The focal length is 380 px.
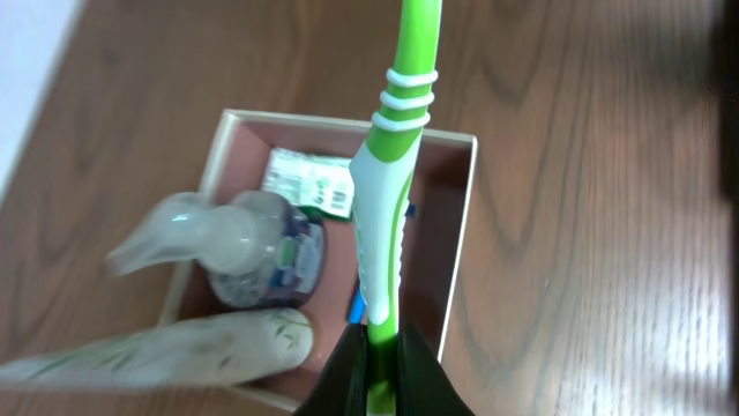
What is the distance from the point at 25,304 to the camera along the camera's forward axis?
1.299ft

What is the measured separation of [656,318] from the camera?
0.907 feet

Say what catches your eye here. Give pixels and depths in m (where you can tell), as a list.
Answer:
- clear pump bottle (249, 250)
- green-white packet (308, 184): 0.326 m
- blue razor (357, 306)
- container (345, 126): 0.268 m
- white tube (173, 354): 0.156 m

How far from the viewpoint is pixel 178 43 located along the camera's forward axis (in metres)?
0.445

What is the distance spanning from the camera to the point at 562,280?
0.296 metres

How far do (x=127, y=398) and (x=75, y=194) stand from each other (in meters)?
0.232

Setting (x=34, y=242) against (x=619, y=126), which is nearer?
(x=619, y=126)

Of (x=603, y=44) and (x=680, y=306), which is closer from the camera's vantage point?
(x=680, y=306)

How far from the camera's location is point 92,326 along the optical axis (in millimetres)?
373

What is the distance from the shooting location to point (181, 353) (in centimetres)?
15.7

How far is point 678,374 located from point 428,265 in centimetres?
19.2

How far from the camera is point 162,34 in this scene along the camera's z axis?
0.454 meters

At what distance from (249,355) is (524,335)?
207 millimetres

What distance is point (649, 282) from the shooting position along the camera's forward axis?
0.283 m

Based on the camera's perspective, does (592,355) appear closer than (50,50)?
Yes

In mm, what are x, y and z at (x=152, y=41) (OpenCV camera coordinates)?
(-268, -205, 454)

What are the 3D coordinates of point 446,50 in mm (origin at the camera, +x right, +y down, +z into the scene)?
(73, -156, 368)

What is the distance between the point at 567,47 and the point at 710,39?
0.112 metres
